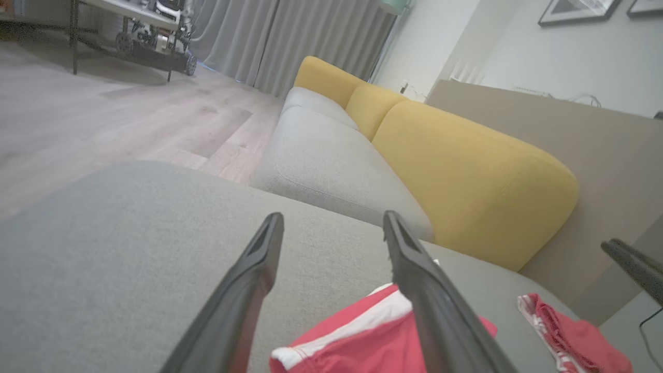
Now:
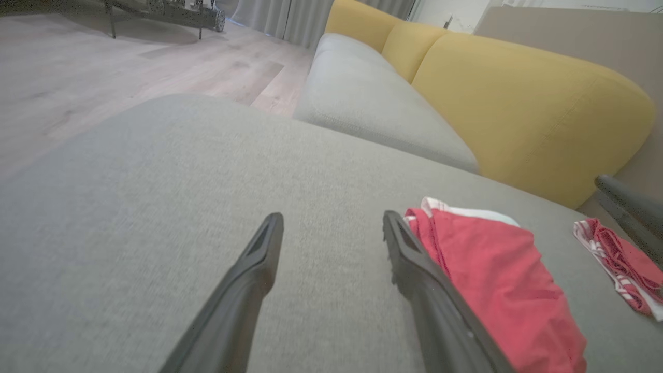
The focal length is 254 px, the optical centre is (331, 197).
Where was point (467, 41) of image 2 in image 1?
[420, 111]
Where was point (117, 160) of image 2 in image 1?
[54, 260]
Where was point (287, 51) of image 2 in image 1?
[256, 99]
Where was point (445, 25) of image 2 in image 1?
[402, 90]
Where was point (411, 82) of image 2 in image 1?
[371, 140]
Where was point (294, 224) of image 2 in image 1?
hidden
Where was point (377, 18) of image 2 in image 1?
[342, 78]
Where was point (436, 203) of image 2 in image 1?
[391, 311]
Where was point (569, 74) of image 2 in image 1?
[505, 153]
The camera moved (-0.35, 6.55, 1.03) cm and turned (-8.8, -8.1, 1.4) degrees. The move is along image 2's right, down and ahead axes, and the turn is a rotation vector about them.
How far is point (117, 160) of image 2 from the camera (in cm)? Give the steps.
Match in image 1: (54, 260)
Lens distortion: too large to triangulate
Depth by eye ≈ 25.1 cm
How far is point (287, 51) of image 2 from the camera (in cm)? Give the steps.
Match in image 1: (256, 99)
Lens distortion: small
Without the rotation = (256, 99) rotated by (8.8, 8.1, -1.4) degrees = (287, 57)
Disparity in y = 57 - 51 = 6 px, too small to triangulate
Depth by eye ≈ 285.4 cm
